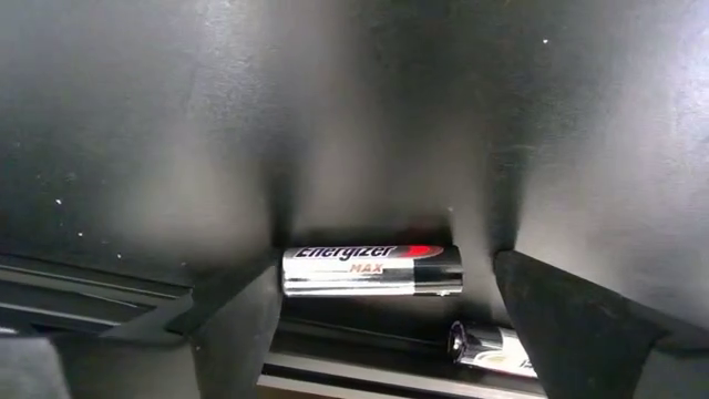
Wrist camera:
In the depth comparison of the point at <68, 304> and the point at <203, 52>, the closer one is the point at <203, 52>.
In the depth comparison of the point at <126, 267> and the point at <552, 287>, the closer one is the point at <552, 287>.
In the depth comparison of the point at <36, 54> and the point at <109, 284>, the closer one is the point at <36, 54>.
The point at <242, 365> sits 7.8 cm from the camera.
